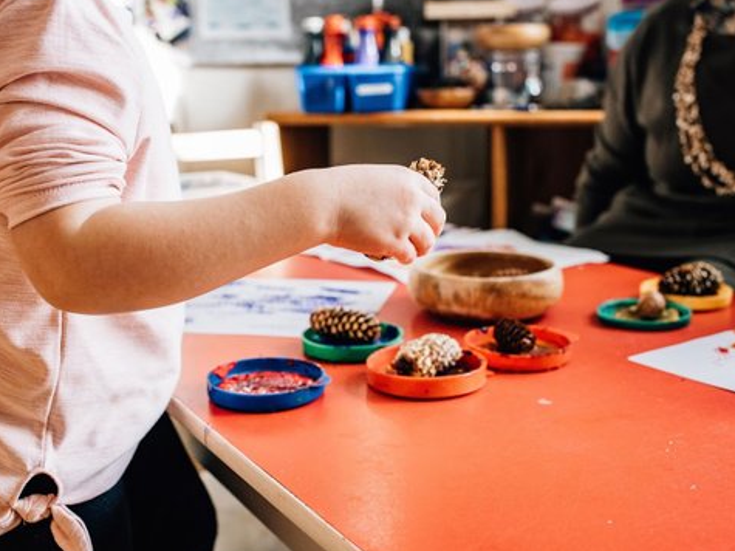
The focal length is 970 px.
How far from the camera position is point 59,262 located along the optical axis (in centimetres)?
66

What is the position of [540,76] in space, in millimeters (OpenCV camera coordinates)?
(465, -534, 2605)

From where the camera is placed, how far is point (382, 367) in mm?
901

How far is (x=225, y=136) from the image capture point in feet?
6.07

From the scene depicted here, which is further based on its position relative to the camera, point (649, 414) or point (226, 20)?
point (226, 20)

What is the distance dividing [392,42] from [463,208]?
0.55m

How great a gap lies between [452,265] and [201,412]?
1.51ft

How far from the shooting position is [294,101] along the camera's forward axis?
276 centimetres

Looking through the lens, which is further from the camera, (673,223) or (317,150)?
(317,150)

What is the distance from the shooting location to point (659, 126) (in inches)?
70.0

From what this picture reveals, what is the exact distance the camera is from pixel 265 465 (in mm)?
725

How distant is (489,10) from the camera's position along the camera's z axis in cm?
264

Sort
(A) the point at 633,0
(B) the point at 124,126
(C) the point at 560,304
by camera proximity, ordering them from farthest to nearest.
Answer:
(A) the point at 633,0 > (C) the point at 560,304 > (B) the point at 124,126

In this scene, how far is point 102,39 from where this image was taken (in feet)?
2.29

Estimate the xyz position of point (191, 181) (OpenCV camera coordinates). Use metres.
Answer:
(-0.38, -0.20, 2.10)

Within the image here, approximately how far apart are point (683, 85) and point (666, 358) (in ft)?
3.00

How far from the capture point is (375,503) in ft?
2.15

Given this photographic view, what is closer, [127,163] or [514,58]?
[127,163]

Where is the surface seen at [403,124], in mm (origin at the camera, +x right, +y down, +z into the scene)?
(91, -385, 2482)

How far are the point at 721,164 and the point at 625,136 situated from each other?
12.0 inches

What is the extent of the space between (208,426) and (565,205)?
5.97 ft

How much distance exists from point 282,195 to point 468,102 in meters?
1.93

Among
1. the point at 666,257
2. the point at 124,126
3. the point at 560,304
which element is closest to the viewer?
the point at 124,126
